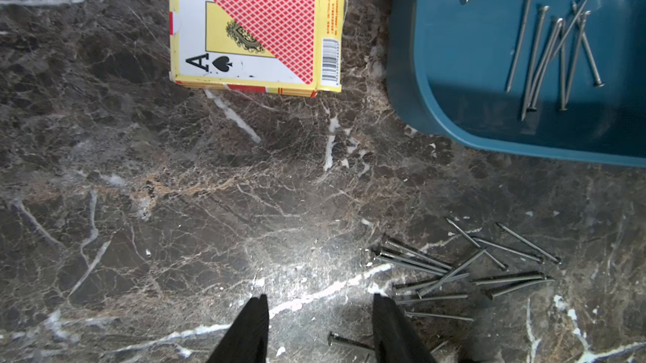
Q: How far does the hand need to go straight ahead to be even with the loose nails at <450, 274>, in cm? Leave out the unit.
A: 9.0
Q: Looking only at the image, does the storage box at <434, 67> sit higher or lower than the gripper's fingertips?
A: higher
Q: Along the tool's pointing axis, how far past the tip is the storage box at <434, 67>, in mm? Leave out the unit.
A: 146
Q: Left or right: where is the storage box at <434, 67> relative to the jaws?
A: right
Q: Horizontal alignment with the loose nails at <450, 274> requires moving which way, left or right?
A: right
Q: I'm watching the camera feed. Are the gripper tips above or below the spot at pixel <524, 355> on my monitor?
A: above
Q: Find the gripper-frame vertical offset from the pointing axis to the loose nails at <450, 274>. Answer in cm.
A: 8.7 down
